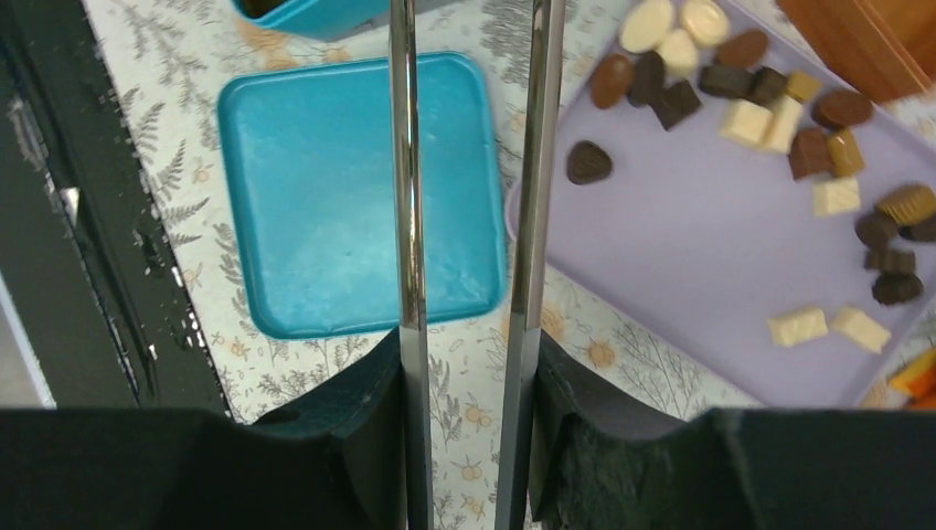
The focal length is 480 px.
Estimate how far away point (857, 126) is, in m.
0.325
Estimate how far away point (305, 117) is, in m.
0.333
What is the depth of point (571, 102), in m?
0.331
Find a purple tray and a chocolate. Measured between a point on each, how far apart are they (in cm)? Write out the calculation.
Purple tray: at (690, 237), depth ≈ 34.8 cm
Chocolate: at (589, 166), depth ≈ 32.5 cm
Gap in the image plane ≈ 9.2 cm
Depth gap = 34.8 − 32.5 = 2.3 cm
Total distance = √(gap in the image plane² + depth gap²) = √(9.2² + 2.3²) = 9.5 cm
